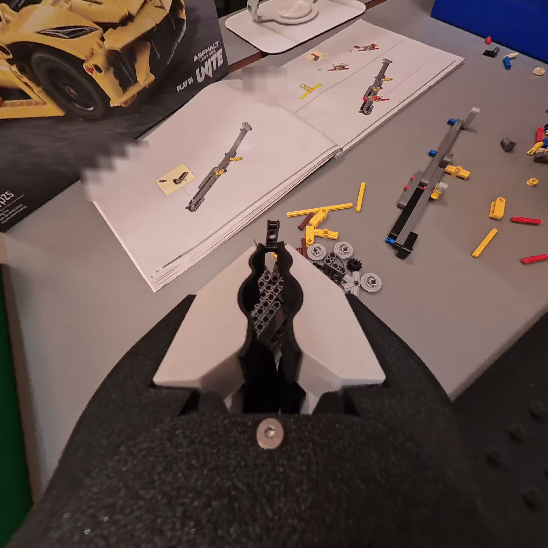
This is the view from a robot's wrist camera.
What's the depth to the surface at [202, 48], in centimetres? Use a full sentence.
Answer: The depth of the surface at [202, 48] is 31.6 cm.
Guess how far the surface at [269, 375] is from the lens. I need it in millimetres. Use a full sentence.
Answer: The distance from the camera to the surface at [269, 375] is 186 mm.
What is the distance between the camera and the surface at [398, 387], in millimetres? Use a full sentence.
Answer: The surface at [398, 387] sits 63 mm from the camera.
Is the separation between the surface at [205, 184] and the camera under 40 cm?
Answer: Yes
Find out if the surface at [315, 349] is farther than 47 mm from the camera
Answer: Yes
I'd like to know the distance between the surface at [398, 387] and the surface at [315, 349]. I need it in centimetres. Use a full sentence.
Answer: distance from the surface at [398, 387] to the surface at [315, 349] is roughly 2.4 cm
